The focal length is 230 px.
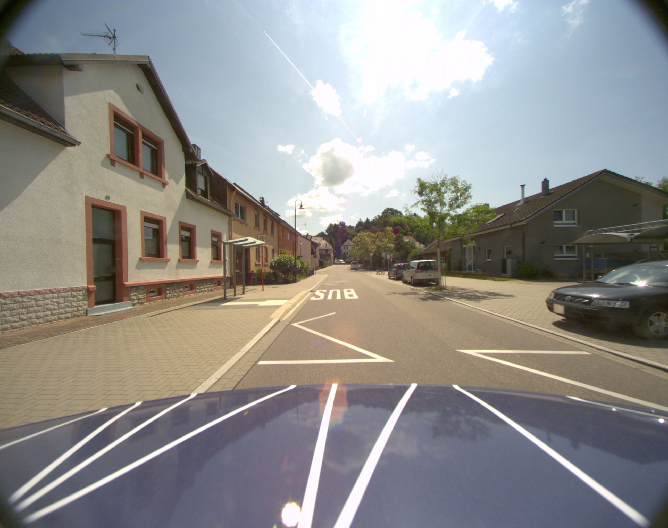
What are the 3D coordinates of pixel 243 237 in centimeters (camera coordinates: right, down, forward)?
(-689, -221, 1761)

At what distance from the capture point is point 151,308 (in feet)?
29.2

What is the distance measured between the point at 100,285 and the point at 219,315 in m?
3.92

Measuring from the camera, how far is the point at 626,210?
18.6m

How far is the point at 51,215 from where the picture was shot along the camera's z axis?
240 inches

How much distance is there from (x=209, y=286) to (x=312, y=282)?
9.10 m

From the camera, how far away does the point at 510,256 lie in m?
21.0

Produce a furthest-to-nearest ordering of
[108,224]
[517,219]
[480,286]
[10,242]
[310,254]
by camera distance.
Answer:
[310,254] → [517,219] → [480,286] → [108,224] → [10,242]

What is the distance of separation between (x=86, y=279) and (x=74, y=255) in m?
0.76

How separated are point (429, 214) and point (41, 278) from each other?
48.8 feet

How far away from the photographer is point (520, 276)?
59.1 ft

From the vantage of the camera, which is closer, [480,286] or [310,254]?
[480,286]

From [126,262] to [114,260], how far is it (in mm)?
317

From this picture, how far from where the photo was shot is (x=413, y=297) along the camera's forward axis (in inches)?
485

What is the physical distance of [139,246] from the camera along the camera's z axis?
343 inches

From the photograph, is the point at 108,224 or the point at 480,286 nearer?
the point at 108,224

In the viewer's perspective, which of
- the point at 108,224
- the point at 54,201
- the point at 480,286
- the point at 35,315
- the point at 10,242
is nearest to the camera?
the point at 10,242

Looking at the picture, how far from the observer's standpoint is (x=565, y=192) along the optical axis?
19739mm

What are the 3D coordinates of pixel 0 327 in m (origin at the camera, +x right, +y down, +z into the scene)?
(-7.35, 1.34, 5.14)

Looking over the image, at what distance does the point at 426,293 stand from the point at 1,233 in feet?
50.4

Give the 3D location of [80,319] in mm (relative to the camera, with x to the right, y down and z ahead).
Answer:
(-7249, 1492, 6672)

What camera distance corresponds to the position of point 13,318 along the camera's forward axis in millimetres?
5360

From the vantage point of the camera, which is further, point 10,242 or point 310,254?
point 310,254
